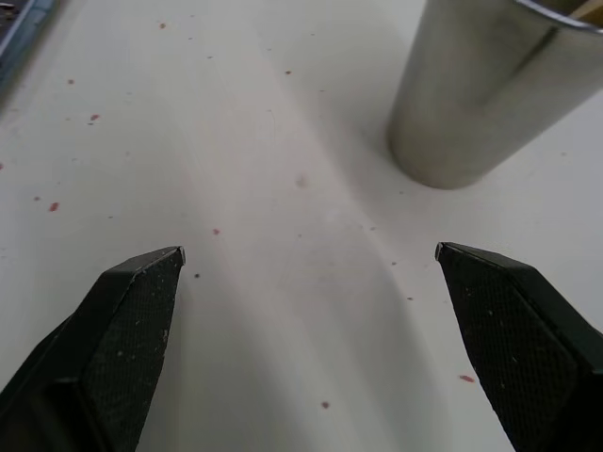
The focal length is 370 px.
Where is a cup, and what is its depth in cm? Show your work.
Location: (480, 103)
Endpoints: (397, 94), (594, 94)
Span in pixels = 594 - 397 = 197 px
Physical span ≈ 5.9 cm
Distance from the camera = focal length × physical span / span in pixels = 370 × 5.9 / 197 = 11.1 cm
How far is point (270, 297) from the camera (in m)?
0.127
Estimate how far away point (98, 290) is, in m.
0.069
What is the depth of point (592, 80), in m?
0.088
